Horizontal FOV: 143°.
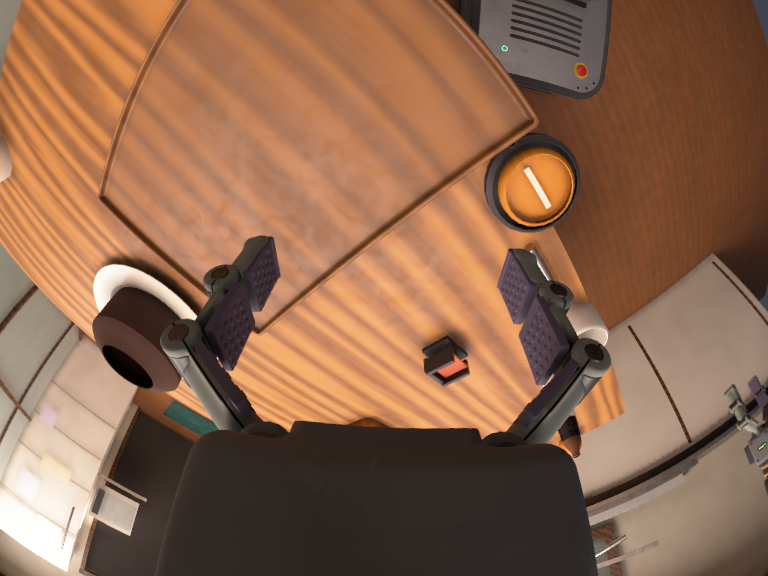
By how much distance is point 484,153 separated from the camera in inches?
10.56

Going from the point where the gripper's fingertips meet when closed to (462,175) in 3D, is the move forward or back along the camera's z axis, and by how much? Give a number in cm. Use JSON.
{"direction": "forward", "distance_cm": 13.9}

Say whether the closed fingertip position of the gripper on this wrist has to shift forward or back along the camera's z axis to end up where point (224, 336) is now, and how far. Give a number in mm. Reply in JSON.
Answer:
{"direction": "back", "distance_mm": 47}

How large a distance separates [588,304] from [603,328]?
52 millimetres

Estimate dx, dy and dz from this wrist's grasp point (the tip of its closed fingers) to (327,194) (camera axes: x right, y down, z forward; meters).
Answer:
(-0.063, -0.087, 0.176)

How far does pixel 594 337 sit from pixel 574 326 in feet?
0.288

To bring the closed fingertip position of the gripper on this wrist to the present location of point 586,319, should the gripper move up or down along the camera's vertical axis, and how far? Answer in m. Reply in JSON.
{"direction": "down", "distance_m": 0.061}

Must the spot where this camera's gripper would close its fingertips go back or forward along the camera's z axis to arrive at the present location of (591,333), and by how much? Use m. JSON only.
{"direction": "forward", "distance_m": 0.312}

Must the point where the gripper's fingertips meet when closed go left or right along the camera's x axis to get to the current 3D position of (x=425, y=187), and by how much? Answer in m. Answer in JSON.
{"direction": "right", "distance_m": 0.040}

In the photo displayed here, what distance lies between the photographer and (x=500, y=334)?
1.560 ft

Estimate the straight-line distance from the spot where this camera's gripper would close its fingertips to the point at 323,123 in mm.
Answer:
204

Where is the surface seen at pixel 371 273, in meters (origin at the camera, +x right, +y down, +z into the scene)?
(-0.017, -0.019, 0.409)

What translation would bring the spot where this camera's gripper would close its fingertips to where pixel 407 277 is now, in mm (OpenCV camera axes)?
(29, -1, 271)

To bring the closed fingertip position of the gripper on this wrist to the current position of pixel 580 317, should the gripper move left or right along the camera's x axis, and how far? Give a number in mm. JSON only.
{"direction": "right", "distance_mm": 301}

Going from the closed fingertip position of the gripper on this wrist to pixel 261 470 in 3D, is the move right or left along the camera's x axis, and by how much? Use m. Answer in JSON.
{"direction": "left", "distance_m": 0.023}

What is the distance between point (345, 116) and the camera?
0.857ft

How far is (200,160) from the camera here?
0.293 metres

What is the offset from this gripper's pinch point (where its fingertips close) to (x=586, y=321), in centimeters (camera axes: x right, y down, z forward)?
(30.5, 6.4, 25.7)

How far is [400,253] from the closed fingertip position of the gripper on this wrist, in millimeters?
251
